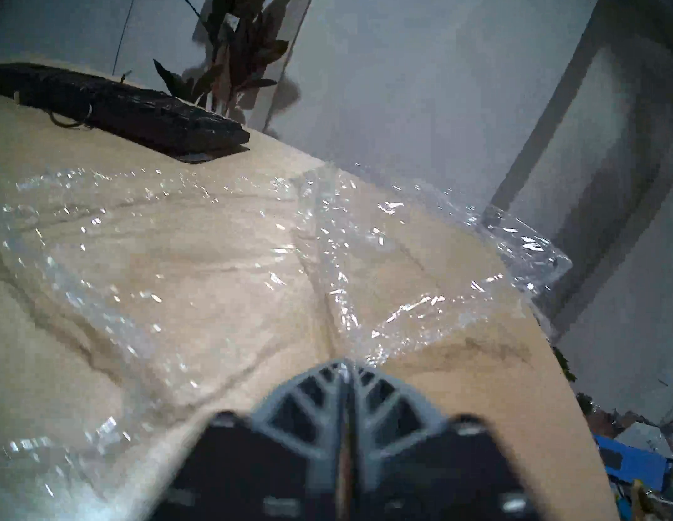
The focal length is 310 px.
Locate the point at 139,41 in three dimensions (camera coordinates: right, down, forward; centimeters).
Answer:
(-136.7, -152.4, 182.2)

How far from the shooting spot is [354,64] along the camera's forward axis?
1.59 m

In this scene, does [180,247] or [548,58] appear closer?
[180,247]

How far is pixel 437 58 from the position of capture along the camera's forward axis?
1.48m

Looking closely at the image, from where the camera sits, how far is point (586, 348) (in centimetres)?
160.1

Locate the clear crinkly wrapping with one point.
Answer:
(210,250)

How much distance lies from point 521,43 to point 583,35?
487mm

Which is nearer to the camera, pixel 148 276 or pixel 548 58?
pixel 148 276

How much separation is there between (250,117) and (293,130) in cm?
25.4

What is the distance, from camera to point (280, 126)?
1808mm

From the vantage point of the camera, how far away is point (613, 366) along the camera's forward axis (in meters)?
1.58

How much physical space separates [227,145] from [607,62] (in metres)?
2.04

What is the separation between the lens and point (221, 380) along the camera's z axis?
0.292 feet

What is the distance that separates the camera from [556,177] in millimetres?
1539

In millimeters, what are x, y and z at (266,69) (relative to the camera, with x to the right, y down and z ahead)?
(-386, -1049, 1608)

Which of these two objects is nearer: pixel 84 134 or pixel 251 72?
pixel 84 134

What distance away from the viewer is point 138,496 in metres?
0.06

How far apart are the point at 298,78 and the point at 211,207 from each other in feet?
5.91
